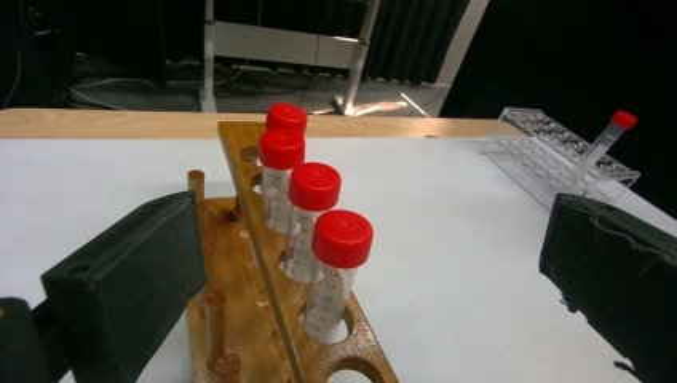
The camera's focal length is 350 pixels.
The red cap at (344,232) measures 2.0 centimeters across.
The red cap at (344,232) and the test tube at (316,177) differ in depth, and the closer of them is the red cap.
